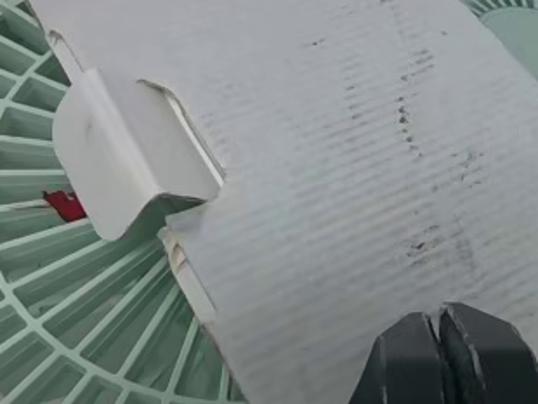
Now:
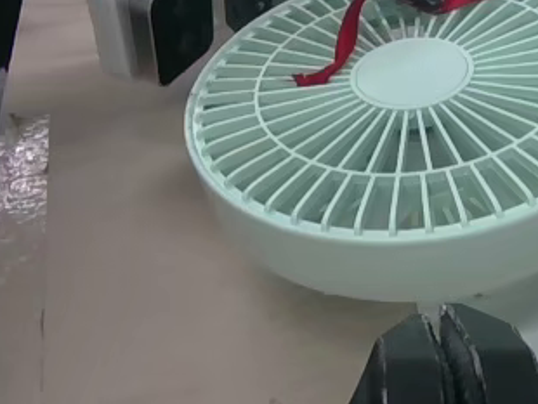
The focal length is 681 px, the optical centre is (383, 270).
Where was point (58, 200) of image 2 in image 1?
out of view
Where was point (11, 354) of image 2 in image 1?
out of view
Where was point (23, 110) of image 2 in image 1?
out of view
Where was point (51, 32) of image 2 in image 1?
out of view
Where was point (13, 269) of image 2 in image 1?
out of view
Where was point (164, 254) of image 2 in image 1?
out of view
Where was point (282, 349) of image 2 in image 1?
out of view
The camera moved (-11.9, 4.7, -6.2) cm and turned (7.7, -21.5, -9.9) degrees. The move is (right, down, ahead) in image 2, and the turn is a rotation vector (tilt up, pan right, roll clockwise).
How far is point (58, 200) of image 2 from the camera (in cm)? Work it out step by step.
Match in image 1: out of view, so can't triangulate
Estimated depth ≈ 28.1 cm
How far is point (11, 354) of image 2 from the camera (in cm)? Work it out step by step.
Match in image 1: out of view, so can't triangulate
Estimated depth ≈ 22.4 cm
